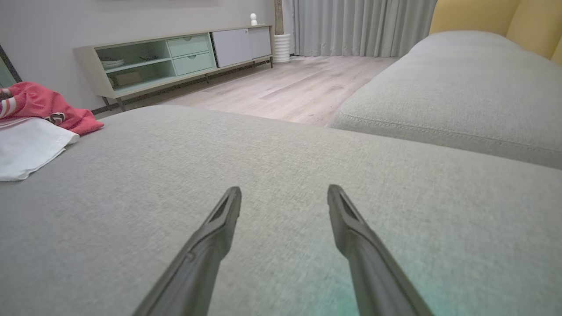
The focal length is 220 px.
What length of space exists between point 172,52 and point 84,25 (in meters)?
0.635

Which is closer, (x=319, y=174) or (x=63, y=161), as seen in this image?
(x=319, y=174)

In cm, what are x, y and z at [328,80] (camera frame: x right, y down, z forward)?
(45.4, -91.4, 207.2)

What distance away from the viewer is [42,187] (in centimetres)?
21.7

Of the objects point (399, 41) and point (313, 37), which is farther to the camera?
point (313, 37)

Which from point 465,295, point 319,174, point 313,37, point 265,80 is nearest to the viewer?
point 465,295

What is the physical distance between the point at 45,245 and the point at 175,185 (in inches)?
3.89

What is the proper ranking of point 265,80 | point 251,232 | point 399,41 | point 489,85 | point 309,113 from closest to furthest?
1. point 251,232
2. point 489,85
3. point 309,113
4. point 265,80
5. point 399,41

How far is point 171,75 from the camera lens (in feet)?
6.301

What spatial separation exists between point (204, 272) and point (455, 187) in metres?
0.188

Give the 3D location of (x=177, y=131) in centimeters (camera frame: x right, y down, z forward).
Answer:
(-14.8, -6.2, 30.6)

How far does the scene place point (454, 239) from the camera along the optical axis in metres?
0.123

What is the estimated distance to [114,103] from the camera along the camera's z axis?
1.875 meters

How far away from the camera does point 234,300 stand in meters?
0.107

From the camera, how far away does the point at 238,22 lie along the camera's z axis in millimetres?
2645

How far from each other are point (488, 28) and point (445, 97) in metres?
2.233

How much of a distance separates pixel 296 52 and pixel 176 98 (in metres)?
2.511

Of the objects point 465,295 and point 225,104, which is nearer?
point 465,295

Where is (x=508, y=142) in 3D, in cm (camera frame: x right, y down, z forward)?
(34.0, -5.0, 30.9)

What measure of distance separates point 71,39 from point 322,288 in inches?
93.72

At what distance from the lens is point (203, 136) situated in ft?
0.931

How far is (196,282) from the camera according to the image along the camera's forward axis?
63 mm

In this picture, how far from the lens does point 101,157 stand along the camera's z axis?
25.6 centimetres
